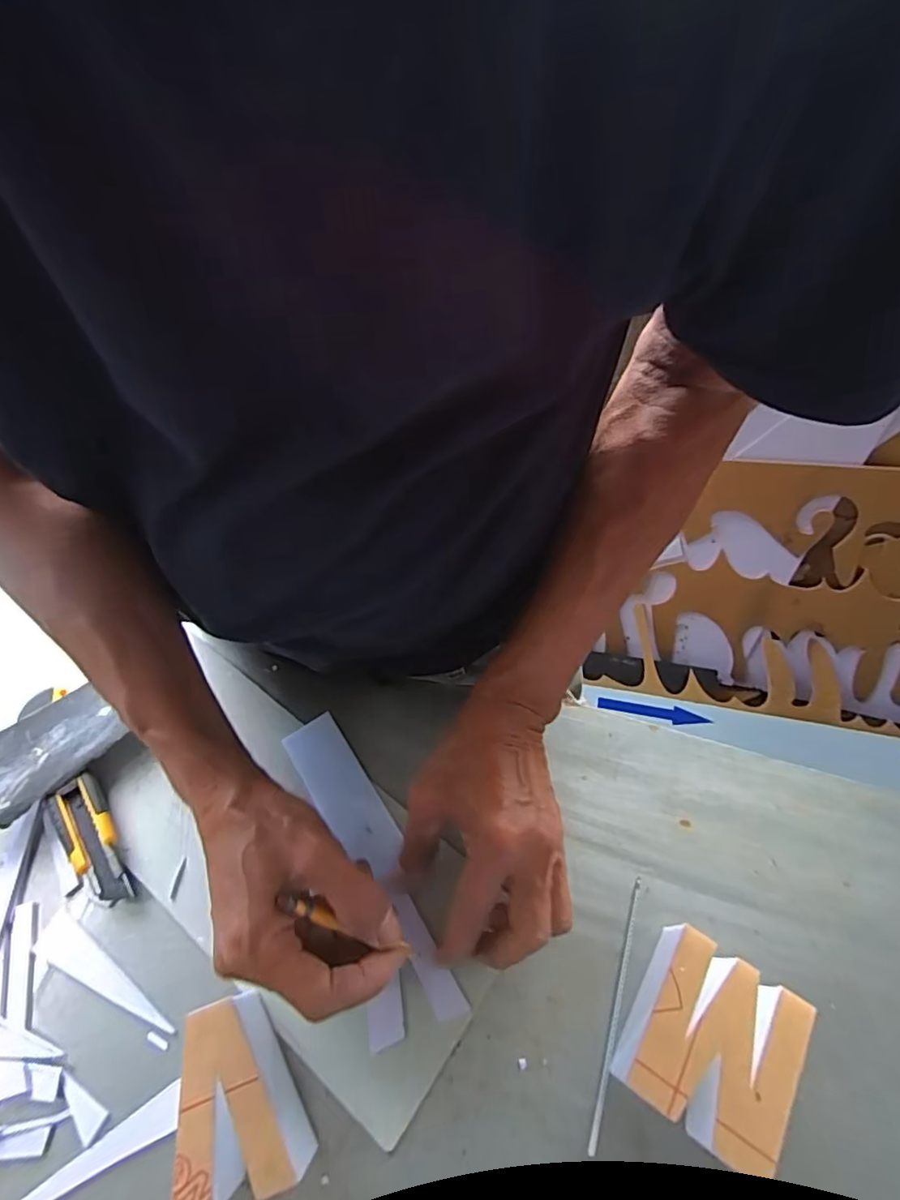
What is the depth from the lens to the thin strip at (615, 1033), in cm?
33.1
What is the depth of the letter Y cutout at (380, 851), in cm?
37.0
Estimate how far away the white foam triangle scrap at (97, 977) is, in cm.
34.2
